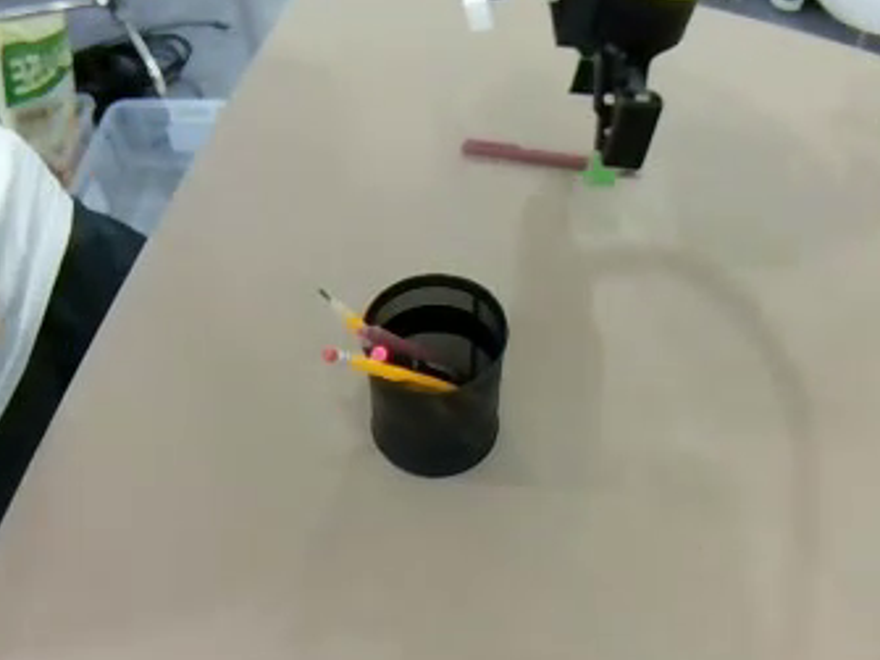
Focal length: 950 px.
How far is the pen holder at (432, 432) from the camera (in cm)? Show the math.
Real size ≈ 12.1 cm
Edge pixels: (435, 274), (443, 474)
Size in the image = √((443 − 435)² + (474 − 274)²) = 200 px
Depth = focal length × real size / size in the image = 950 × 12.1 / 200 = 57.5 cm
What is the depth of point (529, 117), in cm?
75.1
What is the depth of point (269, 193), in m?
0.718
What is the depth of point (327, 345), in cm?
64.8
